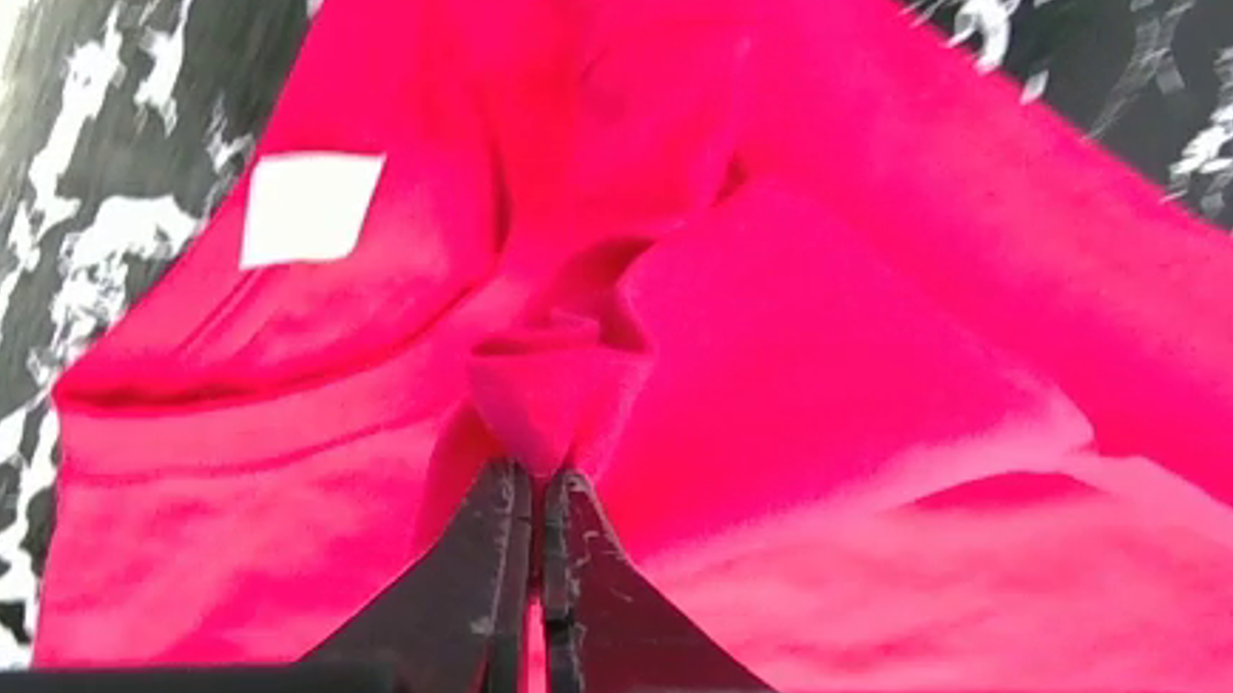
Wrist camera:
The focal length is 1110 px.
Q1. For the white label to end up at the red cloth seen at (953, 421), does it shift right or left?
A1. right

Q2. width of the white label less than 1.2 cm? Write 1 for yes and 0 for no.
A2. 0

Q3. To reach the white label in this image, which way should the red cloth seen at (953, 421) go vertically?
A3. up

